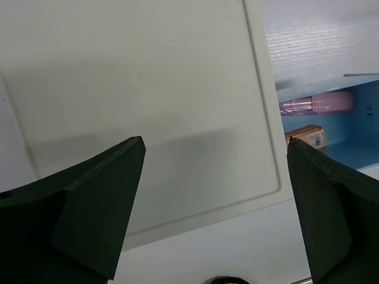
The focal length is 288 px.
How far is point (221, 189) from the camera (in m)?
0.21
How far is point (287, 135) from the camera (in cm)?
28.1
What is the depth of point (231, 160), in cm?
20.4
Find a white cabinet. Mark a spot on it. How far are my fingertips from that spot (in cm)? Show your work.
Where the fingertips would meet: pixel (213, 144), depth ~ 14.9 cm
White cabinet: pixel (136, 64), depth ~ 18.4 cm
Forward = object depth - fingertip depth = 18.4 - 14.9 = 3.5 cm
Right of the fingertips ~ -5.1 cm
Down from the fingertips ~ -4.7 cm
Straight-line distance = sqrt(forward**2 + right**2 + down**2) = sqrt(3.5**2 + (-5.1)**2 + (-4.7)**2) = 7.8 cm
